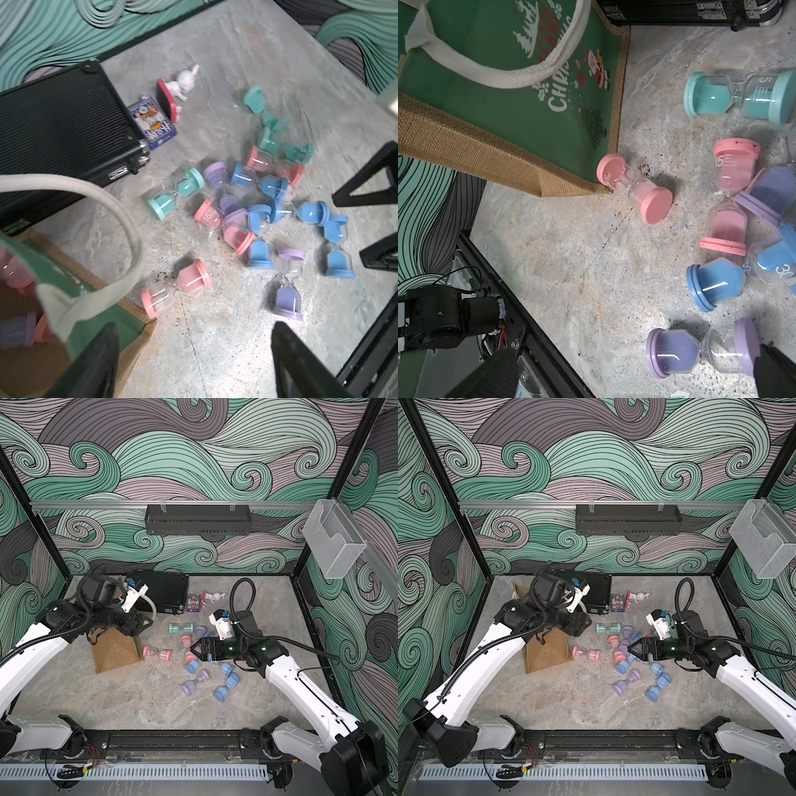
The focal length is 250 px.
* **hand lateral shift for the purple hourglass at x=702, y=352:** right 2.7 inches
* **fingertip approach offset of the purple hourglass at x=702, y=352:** 3.9 inches
